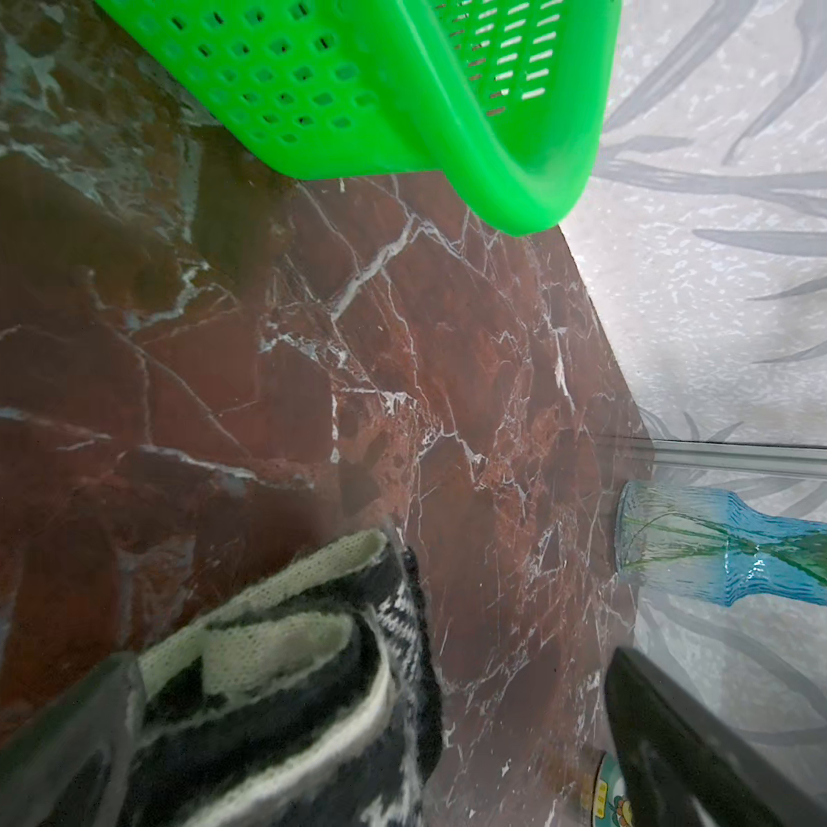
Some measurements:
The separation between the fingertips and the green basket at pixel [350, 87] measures 123 millimetres.
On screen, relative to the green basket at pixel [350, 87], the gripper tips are lower.
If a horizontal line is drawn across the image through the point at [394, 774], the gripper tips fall above it.
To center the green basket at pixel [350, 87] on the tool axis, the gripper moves 5 millimetres left and 102 millimetres up.
